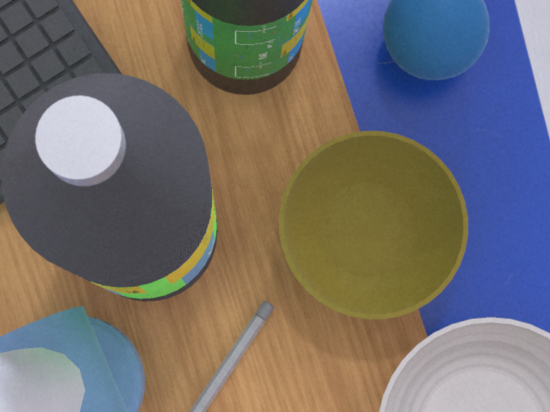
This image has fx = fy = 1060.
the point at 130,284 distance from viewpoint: 20.0 in
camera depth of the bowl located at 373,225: 26.9 in
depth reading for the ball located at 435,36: 25.3 in
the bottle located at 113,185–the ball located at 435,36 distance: 12.0 in
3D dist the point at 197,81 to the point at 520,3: 40.5 in
